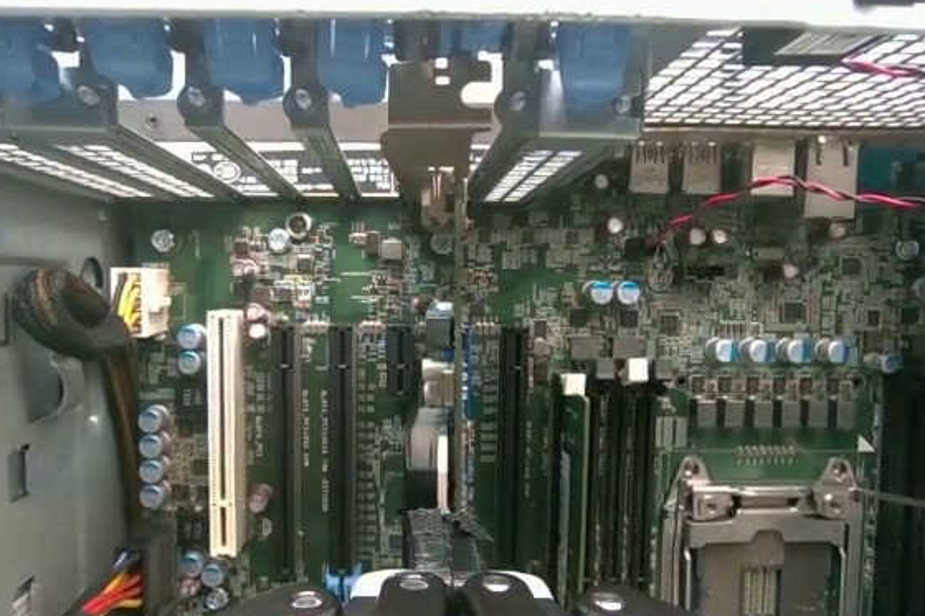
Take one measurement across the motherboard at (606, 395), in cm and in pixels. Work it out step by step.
Physical size ≈ 27.4 cm
Edge pixels: (140, 363), (880, 415)
Size in the image = √((880 - 140)² + (415 - 363)²) = 742 px
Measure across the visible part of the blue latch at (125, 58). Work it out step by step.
Physical size ≈ 1.3 cm
Edge pixels: (91, 58), (172, 58)
Size in the image = 172 - 91 = 81 px
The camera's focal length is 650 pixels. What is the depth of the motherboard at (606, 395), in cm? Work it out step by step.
Depth = focal length · physical size / size in the image = 650 · 27.4 / 742 = 24.0 cm
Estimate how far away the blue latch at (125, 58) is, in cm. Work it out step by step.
Depth = focal length · physical size / size in the image = 650 · 1.3 / 81 = 10.4 cm
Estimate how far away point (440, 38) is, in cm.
11.9
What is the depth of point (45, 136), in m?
0.129
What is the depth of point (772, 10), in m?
0.084
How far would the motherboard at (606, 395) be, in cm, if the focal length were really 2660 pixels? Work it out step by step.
Depth = focal length · physical size / size in the image = 2660 · 27.4 / 742 = 98.2 cm
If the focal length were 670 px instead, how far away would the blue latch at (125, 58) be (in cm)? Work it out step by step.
Depth = focal length · physical size / size in the image = 670 · 1.3 / 81 = 10.8 cm
